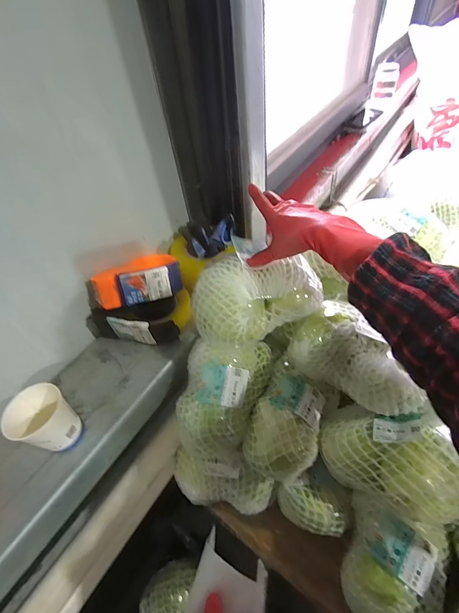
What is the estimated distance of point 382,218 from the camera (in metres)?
0.607

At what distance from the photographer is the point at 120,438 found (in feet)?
1.529

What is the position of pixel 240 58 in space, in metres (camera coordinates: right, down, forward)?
(0.014, -0.318, 0.390)

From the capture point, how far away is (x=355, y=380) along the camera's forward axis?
42.1 cm

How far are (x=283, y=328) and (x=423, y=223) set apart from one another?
355 millimetres

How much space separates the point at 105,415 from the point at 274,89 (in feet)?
4.648

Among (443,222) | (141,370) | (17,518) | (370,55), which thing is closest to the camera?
(17,518)

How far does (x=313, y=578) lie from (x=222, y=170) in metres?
0.708

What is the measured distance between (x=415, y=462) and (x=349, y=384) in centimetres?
12.0

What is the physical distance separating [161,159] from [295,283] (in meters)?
0.337

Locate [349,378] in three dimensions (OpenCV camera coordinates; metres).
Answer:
(0.165, 0.100, 0.424)

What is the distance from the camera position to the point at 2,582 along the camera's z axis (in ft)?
1.235

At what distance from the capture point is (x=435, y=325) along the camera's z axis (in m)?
0.282

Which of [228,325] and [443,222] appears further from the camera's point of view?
[443,222]

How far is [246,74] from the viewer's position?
40.5 cm

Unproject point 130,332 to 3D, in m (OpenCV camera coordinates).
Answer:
(-0.172, 0.045, 0.534)

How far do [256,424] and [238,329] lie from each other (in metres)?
0.155

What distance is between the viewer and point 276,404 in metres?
0.458

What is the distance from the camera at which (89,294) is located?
52.2 centimetres

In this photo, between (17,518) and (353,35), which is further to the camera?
(353,35)

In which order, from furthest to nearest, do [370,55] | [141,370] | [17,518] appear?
[370,55] > [141,370] > [17,518]

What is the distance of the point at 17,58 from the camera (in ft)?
1.761

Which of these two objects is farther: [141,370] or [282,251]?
[141,370]
